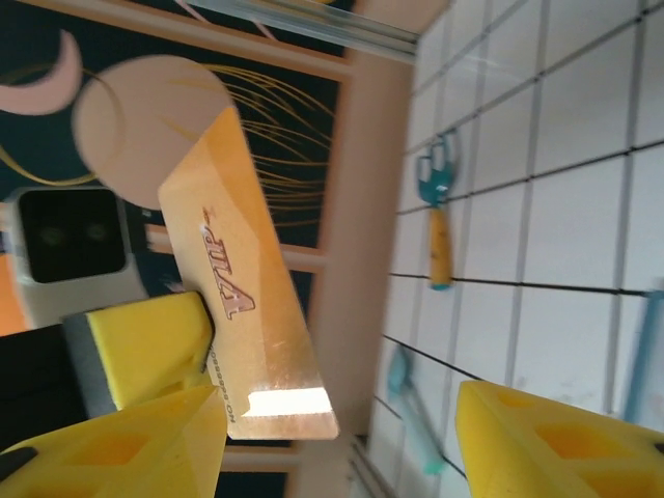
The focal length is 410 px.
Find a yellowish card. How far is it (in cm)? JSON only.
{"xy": [261, 362], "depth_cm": 10.8}
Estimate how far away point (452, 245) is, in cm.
50.0
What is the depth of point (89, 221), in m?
0.188
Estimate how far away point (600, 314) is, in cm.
29.4
